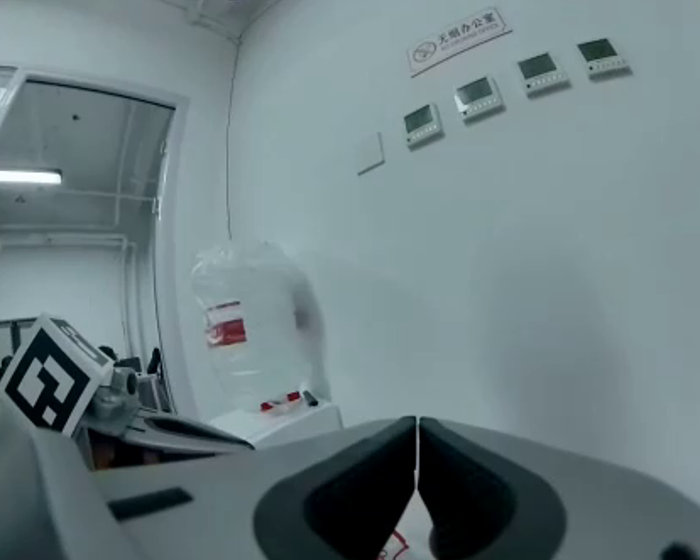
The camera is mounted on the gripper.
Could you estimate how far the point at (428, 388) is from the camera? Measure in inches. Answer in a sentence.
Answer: In this image, the depth of the point at (428, 388) is roughly 19.6 inches.
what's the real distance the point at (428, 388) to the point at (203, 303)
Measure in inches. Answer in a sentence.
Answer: From the point at (428, 388) to the point at (203, 303) it is 23.4 inches.
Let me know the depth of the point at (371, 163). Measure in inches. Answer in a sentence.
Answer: The point at (371, 163) has a depth from the camera of 23.9 inches.
